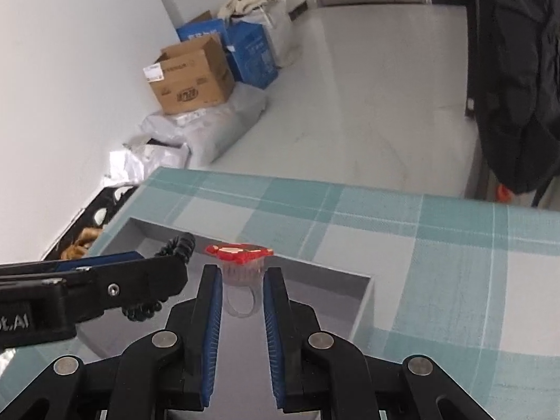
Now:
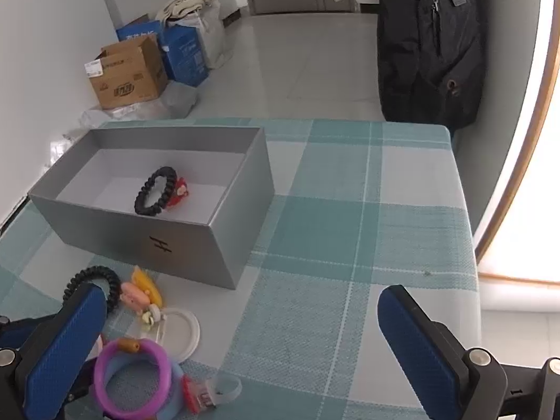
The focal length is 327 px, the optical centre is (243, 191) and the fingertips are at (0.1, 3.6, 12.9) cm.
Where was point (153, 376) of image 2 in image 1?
out of view
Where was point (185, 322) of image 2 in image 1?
out of view
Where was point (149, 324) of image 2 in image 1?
out of view
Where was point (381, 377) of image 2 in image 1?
out of view
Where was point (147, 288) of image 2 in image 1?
out of view
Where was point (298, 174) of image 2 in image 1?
[405, 293]
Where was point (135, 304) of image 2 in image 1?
out of view
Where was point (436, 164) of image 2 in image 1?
out of view
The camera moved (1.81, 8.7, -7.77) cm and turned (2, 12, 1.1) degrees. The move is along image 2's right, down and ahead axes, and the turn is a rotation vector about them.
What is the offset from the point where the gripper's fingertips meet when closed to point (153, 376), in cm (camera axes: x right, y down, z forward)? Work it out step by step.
In image 1: out of view, so can't triangulate
Depth ≈ 16.7 cm
Right of the camera ≈ -5.4 cm
Down from the camera ≈ 11.0 cm
Offset = (right, down, depth) - fingertips = (-5.4, 11.0, 16.7) - (0.1, 3.6, 12.9) = (-5.5, 7.4, 3.8) cm
Between the fingers? no
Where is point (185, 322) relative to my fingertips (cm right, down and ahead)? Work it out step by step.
In image 1: out of view, so can't triangulate
Depth ≈ 19.2 cm
Right of the camera ≈ -3.7 cm
Down from the camera ≈ 8.2 cm
Offset = (right, down, depth) - fingertips = (-3.7, 8.2, 19.2) - (0.1, 3.6, 12.9) = (-3.8, 4.6, 6.3) cm
Between the fingers? no
